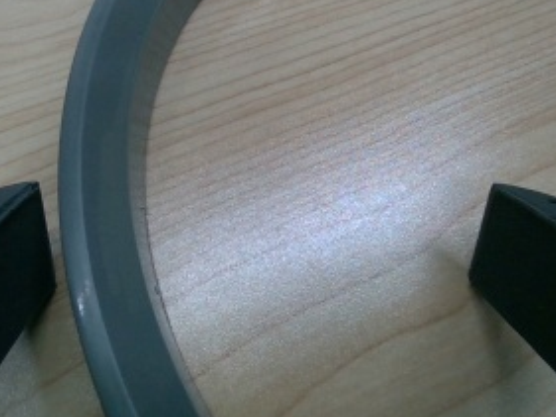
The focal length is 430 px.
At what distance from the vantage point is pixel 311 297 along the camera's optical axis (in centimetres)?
9.5

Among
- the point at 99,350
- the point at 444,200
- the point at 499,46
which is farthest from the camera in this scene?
the point at 499,46

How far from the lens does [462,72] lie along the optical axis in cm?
12.5

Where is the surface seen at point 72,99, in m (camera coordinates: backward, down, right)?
(-0.079, -0.021, -0.040)

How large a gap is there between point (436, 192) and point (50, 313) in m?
0.093

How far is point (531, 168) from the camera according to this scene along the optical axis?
0.375 feet

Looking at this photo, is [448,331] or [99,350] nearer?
[99,350]

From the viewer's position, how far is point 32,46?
0.112 m

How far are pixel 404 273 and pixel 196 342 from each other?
4.9 cm

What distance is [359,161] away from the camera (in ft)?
0.360

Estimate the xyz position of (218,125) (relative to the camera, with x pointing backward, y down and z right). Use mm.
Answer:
(-109, -21, -15)

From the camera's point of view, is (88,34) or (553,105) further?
(553,105)

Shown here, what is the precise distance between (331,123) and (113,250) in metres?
0.066

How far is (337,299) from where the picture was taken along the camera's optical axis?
95 millimetres

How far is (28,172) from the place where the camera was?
98 mm

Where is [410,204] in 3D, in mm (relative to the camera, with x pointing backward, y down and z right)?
(-106, -1, 31)

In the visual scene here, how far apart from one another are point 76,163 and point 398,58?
3.64 inches

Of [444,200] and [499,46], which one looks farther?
[499,46]

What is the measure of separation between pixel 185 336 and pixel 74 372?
0.023m

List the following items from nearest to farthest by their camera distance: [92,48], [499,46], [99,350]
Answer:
[99,350], [92,48], [499,46]

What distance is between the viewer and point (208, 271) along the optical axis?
0.094 m

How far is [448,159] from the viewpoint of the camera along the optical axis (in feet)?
0.370

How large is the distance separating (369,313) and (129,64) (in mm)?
74
